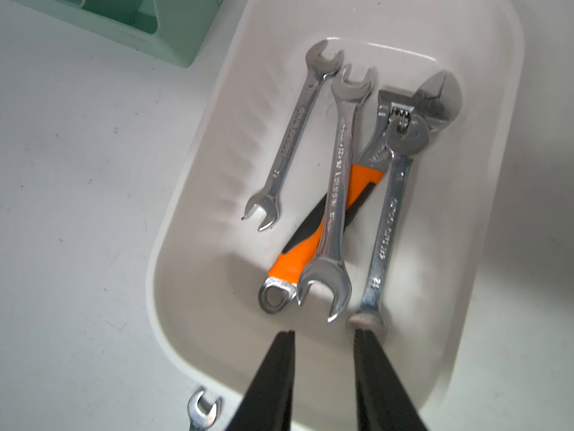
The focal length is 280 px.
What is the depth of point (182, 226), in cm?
17.1
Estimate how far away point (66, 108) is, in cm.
26.8
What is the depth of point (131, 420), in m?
0.207
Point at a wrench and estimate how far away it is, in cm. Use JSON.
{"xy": [321, 67], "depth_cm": 23.2}
